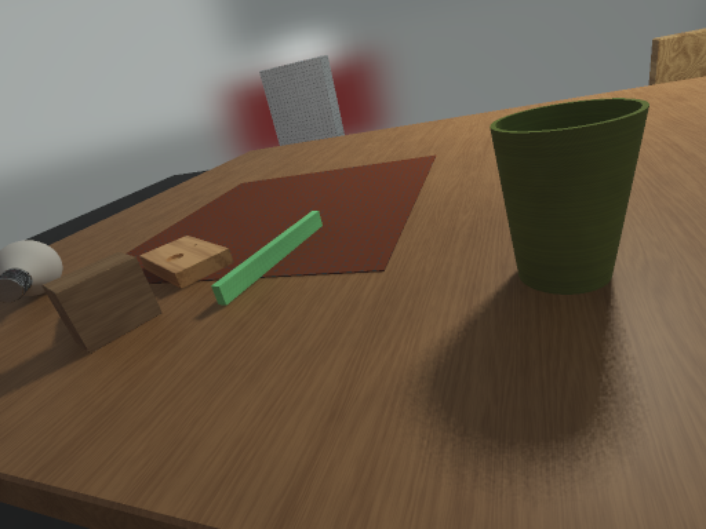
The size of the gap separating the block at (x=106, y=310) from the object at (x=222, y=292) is 2.0 in.
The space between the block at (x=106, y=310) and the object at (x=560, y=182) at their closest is 10.7 in.
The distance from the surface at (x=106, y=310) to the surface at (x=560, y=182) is 12.5 in.
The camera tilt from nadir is 65°.
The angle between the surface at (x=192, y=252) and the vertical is 90°.
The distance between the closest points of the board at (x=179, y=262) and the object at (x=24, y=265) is 3.4 in.
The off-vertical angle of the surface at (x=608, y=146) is 7°.
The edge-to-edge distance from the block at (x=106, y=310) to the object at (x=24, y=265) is 4.5 in.
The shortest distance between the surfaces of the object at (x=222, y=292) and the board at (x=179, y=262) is 1.7 in.
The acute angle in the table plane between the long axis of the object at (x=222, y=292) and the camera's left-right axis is 64°.
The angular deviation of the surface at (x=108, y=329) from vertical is 0°.
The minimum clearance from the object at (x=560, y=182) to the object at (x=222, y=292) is 8.1 in.
